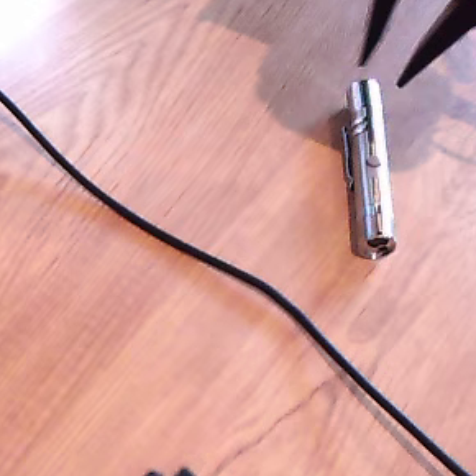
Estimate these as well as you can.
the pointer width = 0.022 metres
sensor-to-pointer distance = 0.357 metres
